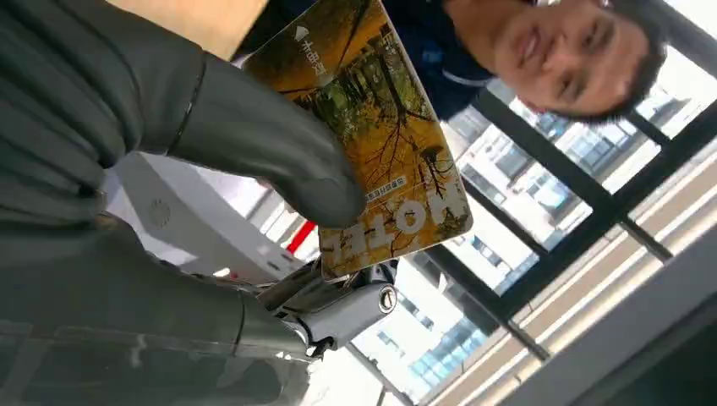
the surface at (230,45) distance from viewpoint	58.5 cm
